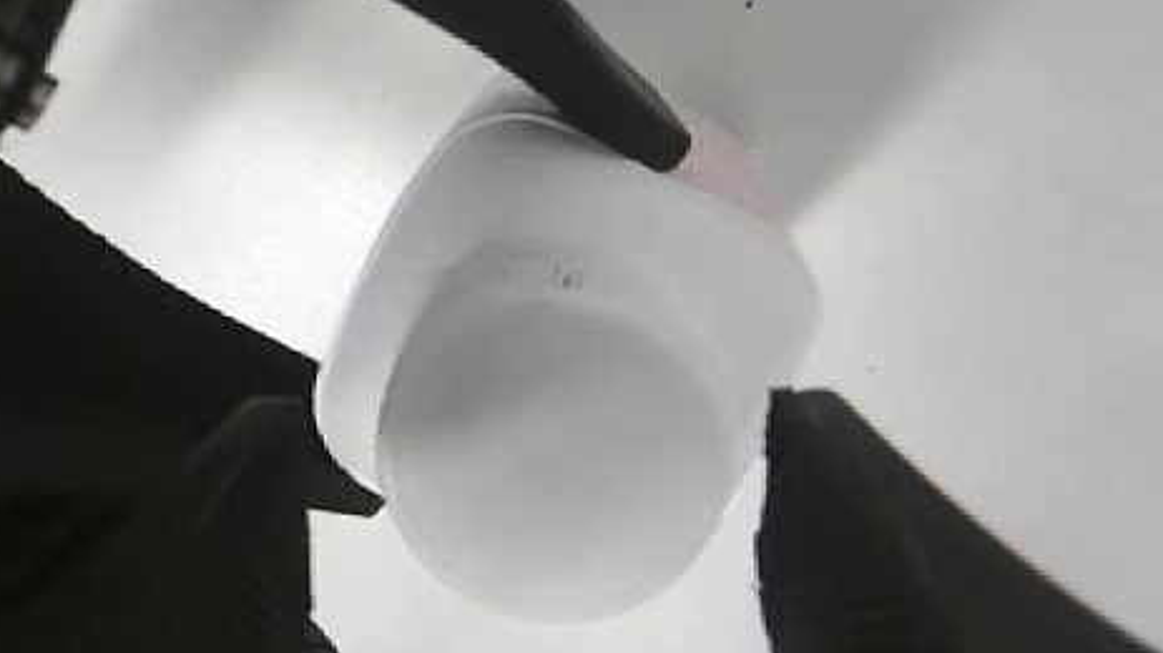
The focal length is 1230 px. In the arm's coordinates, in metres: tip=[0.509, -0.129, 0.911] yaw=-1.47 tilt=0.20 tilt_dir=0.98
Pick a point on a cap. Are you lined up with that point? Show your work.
Cap: pixel (556, 453)
Spot straight below the gripper: (550, 439)
Offset right in the picture ~ 0.001 m
Offset up in the picture ~ -0.001 m
Picture right, in the arm's axes = (cos(yaw), sin(yaw)) = (cos(-1.47), sin(-1.47)) = (0.101, -0.995)
Picture up, in the arm's axes = (-sin(yaw), cos(yaw)) = (0.995, 0.101)
Move = offset right * picture right + offset up * picture up = 0.001 * (0.101, -0.995) + (-0.001) * (0.995, 0.101) = (-0.001, -0.001) m
Target = tip + move = (0.509, -0.129) + (-0.001, -0.001) = (0.508, -0.130) m
Distance to move = sqrt((-0.001)**2 + (-0.001)**2) = 0.001 m
Lined up (within 0.02 m)? 0.001 < 0.02, so yes
